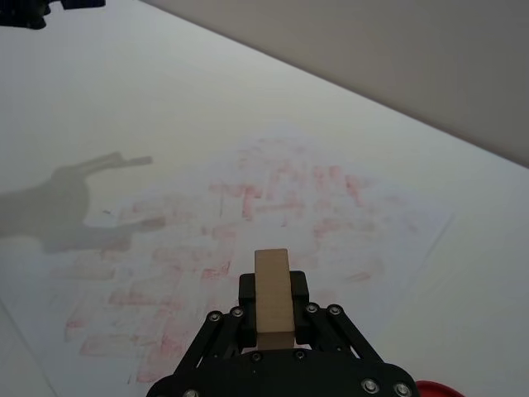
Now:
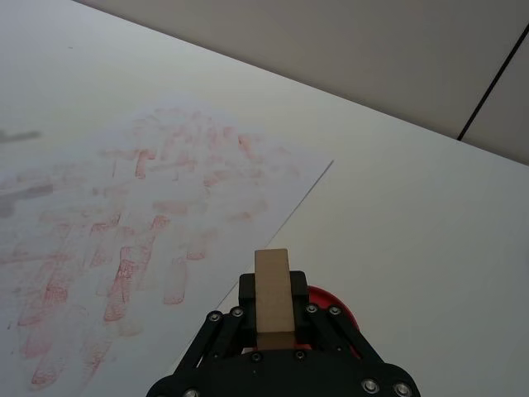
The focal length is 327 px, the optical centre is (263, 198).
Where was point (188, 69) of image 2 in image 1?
[290, 96]
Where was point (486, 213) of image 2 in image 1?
out of view
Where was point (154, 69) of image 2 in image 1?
[257, 94]
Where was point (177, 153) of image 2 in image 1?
[283, 193]
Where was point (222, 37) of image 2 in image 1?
[326, 62]
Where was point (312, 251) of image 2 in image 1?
[438, 332]
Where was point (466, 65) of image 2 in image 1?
out of view
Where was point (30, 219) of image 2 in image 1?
[145, 256]
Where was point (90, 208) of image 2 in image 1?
[200, 250]
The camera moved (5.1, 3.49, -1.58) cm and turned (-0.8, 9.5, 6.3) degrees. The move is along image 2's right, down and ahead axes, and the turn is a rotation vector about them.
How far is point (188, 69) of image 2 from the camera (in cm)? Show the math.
Match in image 1: (290, 96)
Lens distortion: small
With the camera's turn undone = (290, 96) rotated by (0.8, -9.5, -6.3) degrees = (224, 91)
Disparity in x = 224 - 188 = 36 px
Pixels from centre = 224 - 263 = -39 px
Depth = (focal length · move right - pixels from centre · move ahead) / disparity = (327 · 5.1 - (-39) · (-1.58)) / 36 = (1667.7 - 61.62) / 36 = 1606.08 / 36 = 44.6 cm
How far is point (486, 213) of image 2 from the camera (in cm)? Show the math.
Match in image 1: out of view, so can't triangulate
Depth by eye ≈ 30.3 cm
